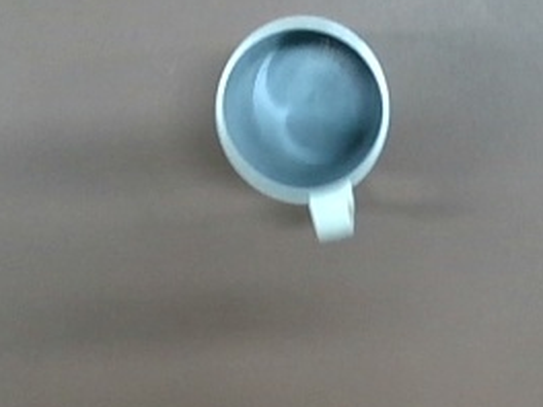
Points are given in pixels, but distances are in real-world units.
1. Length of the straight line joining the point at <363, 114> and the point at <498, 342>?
16.6 centimeters
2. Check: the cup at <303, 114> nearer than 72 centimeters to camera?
yes
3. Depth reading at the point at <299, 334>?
50.5 centimeters
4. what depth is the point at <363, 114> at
46.9 centimeters
